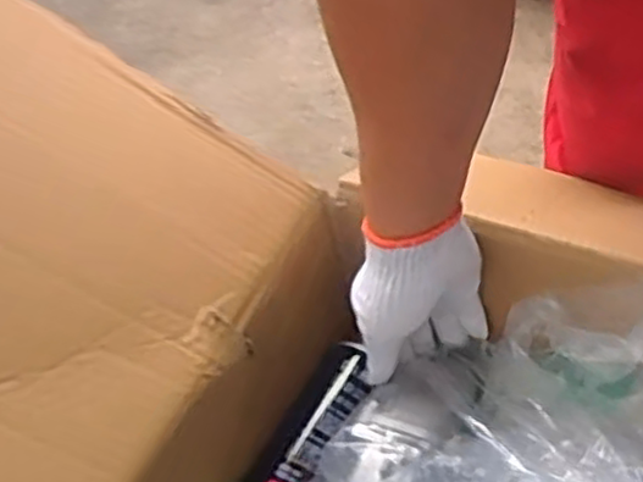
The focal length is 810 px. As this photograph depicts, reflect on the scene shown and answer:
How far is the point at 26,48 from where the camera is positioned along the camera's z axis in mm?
575

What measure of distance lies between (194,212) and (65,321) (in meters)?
0.11

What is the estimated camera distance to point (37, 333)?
57.5 cm

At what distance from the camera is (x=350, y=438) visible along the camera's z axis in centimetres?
56.1

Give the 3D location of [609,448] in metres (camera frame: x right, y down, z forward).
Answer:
(0.201, 0.146, 0.534)

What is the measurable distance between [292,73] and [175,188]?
649 mm

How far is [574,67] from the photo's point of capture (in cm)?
61.7

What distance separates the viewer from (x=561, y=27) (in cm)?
60.0

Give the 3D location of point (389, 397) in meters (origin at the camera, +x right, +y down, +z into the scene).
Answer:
(0.053, 0.114, 0.596)

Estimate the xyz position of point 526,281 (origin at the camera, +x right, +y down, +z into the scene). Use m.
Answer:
(0.153, 0.030, 0.584)

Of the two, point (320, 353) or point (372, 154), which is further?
point (320, 353)

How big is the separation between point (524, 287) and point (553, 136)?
247mm

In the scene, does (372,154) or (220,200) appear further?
(220,200)

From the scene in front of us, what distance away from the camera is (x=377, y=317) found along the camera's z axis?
0.55 meters

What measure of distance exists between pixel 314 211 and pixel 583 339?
216 millimetres

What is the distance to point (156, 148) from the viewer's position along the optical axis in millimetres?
616

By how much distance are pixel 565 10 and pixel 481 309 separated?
23.7 centimetres

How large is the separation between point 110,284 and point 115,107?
0.391 feet

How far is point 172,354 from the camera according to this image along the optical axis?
52.9 centimetres

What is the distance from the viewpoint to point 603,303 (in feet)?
1.80
